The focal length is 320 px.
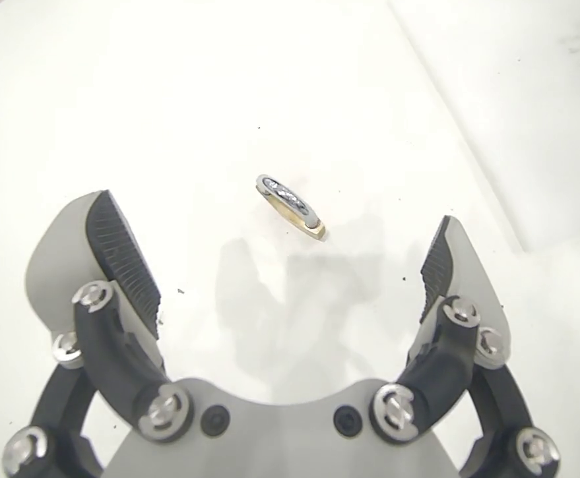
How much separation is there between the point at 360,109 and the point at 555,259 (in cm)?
15.3

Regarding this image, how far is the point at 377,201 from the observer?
0.204 meters

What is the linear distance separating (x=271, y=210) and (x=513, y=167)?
0.158 meters

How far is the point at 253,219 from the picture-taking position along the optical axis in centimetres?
21.5

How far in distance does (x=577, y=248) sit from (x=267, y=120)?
0.214m

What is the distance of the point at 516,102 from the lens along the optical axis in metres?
0.195

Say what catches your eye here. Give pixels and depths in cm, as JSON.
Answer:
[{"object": "small brass lock", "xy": [290, 208], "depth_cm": 17.8}]

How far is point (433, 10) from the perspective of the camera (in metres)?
0.209

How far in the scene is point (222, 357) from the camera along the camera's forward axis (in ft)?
0.693

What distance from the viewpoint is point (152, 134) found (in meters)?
0.232

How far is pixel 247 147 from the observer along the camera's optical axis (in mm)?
220

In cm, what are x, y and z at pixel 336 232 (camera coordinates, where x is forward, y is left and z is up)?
(20.6, -3.0, 0.4)

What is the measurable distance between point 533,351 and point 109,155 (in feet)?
1.031

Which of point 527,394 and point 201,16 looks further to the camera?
point 201,16

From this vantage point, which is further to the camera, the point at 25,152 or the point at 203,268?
the point at 25,152

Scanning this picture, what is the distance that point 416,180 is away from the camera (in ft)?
0.660

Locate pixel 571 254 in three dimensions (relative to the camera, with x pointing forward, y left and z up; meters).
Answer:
(0.185, -0.170, -0.010)

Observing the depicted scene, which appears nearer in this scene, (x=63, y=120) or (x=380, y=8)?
(x=380, y=8)
